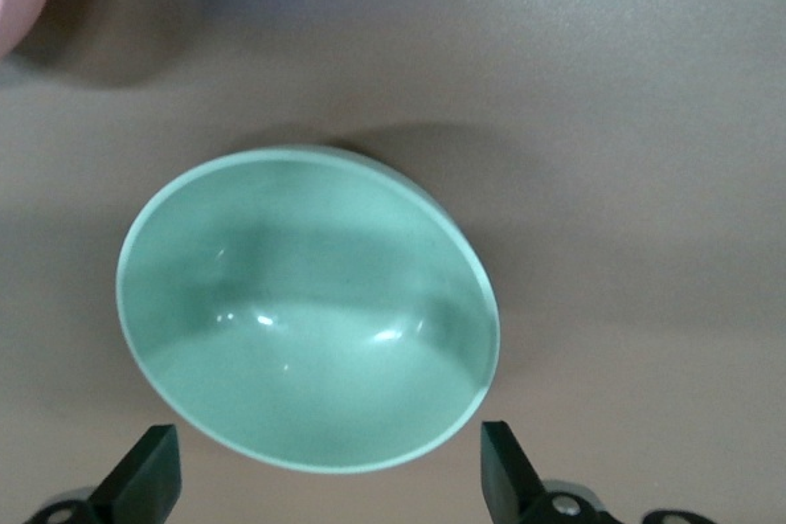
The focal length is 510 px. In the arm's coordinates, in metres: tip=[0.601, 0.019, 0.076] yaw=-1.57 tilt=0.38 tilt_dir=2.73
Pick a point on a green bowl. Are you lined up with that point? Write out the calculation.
Green bowl: at (307, 310)
Spot straight below the gripper: (367, 299)
Gap right in the image ≈ -0.028 m
Gap up in the image ≈ -0.007 m
Image right, in the arm's axes = (cos(yaw), sin(yaw)) = (cos(-1.57), sin(-1.57)) = (0.001, -1.000)
Image up, in the arm's axes = (-sin(yaw), cos(yaw)) = (1.000, 0.001)
Move = gap right × image right + gap up × image up = -0.028 × (0.001, -1.000) + (-0.007) × (1.000, 0.001) = (-0.007, 0.028) m
Goal = tip + move = (0.601, 0.019) + (-0.007, 0.028) = (0.594, 0.047) m
Distance to move = √((-0.007)² + 0.028²) = 0.029 m
Lined up (within 0.02 m)? 0.029 ≥ 0.02, so no
